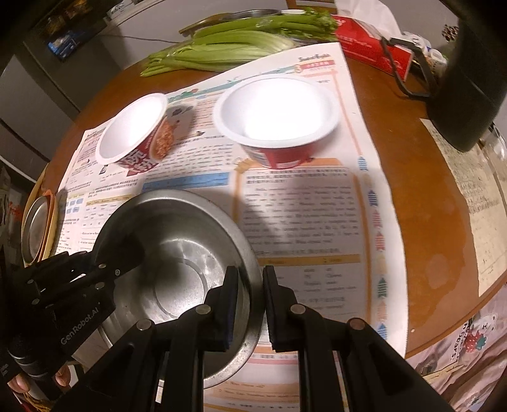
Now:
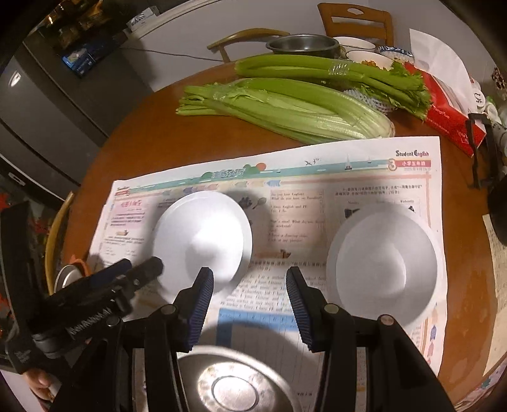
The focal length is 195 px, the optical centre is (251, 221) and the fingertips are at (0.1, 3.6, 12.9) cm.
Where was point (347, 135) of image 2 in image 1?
[257, 55]
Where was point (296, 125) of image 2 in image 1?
[221, 57]
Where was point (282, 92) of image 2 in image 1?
[216, 42]
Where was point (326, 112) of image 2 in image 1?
[244, 46]
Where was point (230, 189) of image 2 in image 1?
[169, 107]
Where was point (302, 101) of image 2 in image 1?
[229, 43]
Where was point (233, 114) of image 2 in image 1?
[183, 66]
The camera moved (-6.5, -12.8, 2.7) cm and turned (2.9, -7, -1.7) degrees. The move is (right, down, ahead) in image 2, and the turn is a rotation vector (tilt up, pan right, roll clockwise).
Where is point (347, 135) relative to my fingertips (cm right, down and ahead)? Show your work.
Same point in image 1: (257, 55)
Lens distortion: too large to triangulate
Depth ≈ 18.4 cm
Right of the camera ≈ 10.8 cm
Down from the camera ≈ -9.7 cm
Offset = (right, down, depth) - fingertips = (10.8, -9.7, 18.4) - (0.1, 3.6, 12.9) = (10.7, -13.3, 5.5) cm
Between the fingers? no
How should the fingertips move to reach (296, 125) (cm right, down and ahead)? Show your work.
Same point in image 1: (221, 57)
Lens distortion: too large to triangulate
Depth ≈ 21.0 cm
Right of the camera ≈ 5.4 cm
Down from the camera ≈ -11.6 cm
Offset = (right, down, depth) - fingertips = (5.4, -11.6, 21.0) - (0.1, 3.6, 12.9) = (5.3, -15.2, 8.1) cm
Between the fingers? no
